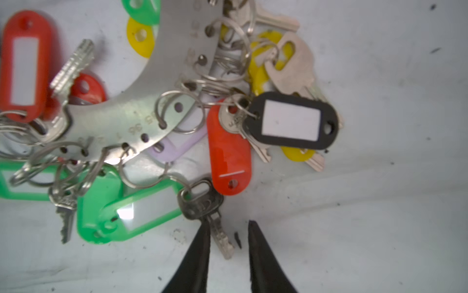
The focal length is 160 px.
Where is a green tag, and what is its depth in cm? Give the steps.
Position in the image: (143, 10)
Edges: (127, 12), (160, 12)
Size in the image = 160 − 127 = 33 px
True size ≈ 1.4 cm
Depth = focal length × true size ÷ size in the image = 160 × 1.4 ÷ 33 = 6.8 cm
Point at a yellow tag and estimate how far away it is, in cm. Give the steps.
Position in the image: (140, 37)
Edges: (126, 32), (154, 44)
Size in the image = √((154 − 126)² + (44 − 32)²) = 30 px
True size ≈ 1.4 cm
Depth = focal length × true size ÷ size in the image = 160 × 1.4 ÷ 30 = 7.5 cm
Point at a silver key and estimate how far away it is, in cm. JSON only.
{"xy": [293, 79], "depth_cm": 7.8}
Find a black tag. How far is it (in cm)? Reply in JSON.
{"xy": [296, 121], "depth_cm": 7.6}
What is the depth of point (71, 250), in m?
0.105
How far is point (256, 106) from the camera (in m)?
0.072
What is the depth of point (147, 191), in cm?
9.3
